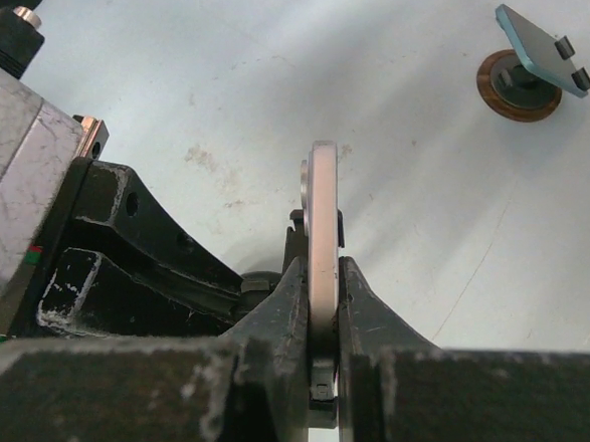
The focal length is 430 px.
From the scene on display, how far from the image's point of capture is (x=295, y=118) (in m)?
0.450

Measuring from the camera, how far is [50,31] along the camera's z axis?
492mm

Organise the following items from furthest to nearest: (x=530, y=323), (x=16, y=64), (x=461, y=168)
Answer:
(x=461, y=168)
(x=530, y=323)
(x=16, y=64)

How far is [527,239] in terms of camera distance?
0.400 m

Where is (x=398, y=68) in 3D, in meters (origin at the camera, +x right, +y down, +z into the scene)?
(0.115, -0.169, 0.471)

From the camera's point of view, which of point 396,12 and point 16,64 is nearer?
point 16,64

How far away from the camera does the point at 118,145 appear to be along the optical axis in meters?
0.441

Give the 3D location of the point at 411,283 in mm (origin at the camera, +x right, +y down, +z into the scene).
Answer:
(106, 57, 387)

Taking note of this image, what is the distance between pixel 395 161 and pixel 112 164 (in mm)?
335

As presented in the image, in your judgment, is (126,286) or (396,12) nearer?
(126,286)

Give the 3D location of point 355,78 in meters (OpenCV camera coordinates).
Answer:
(0.066, -0.155, 0.466)

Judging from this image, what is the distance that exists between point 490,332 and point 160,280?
1.039 ft

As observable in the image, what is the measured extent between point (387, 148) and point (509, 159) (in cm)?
12.7

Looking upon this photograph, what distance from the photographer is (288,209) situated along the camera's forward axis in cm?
41.4

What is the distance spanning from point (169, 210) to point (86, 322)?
301 millimetres

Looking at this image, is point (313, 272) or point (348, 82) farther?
point (348, 82)

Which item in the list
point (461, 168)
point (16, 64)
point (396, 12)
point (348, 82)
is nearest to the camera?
point (16, 64)

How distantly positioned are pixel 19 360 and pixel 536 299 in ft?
1.393

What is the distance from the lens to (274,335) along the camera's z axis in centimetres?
8.4

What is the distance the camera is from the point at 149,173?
16.93 inches

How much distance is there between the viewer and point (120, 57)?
47.9cm

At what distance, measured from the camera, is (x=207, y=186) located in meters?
0.424

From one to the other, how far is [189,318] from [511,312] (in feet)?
1.044
